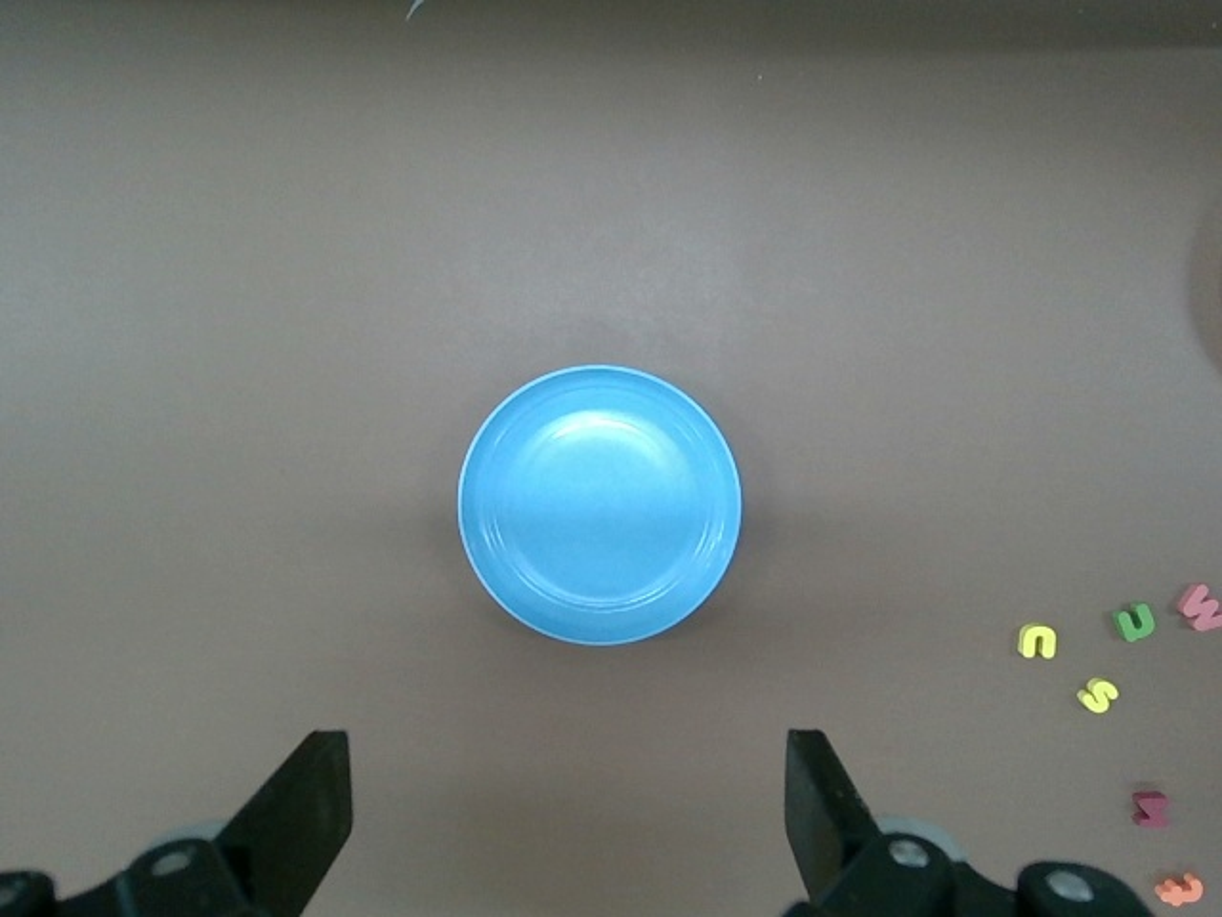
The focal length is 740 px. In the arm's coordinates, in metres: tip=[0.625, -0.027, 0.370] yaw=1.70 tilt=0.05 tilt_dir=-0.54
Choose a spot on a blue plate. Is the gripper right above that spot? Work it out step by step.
Blue plate: at (600, 495)
Going straight down, the gripper lands at: (618, 488)
Error right in the image ≈ -0.013 m
Error up in the image ≈ -0.004 m
Image right, in the arm's axes = (cos(yaw), sin(yaw)) = (cos(1.70), sin(1.70)) = (-0.129, 0.992)
Image up, in the arm's axes = (-sin(yaw), cos(yaw)) = (-0.992, -0.129)
Move = error right × image right + error up × image up = -0.013 × (-0.129, 0.992) + (-0.004) × (-0.992, -0.129) = (0.006, -0.012) m
Goal = tip + move = (0.625, -0.027) + (0.006, -0.012) = (0.631, -0.039) m
Distance to move = √(0.006² + (-0.012)²) = 0.013 m
Lined up (within 0.02 m)? 0.013 < 0.02, so yes
